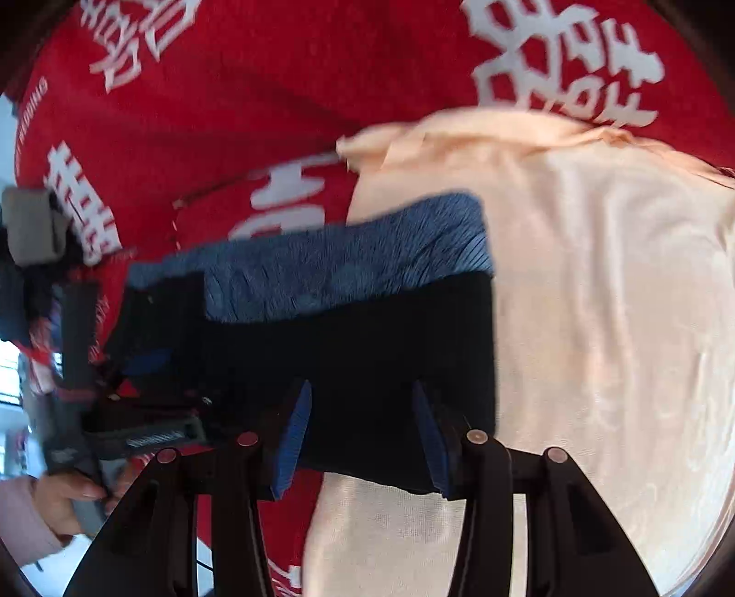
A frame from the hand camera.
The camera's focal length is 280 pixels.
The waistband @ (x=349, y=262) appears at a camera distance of 0.172 meters.
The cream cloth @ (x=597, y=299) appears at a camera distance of 0.145 meters.
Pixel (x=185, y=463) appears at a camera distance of 0.068 meters.
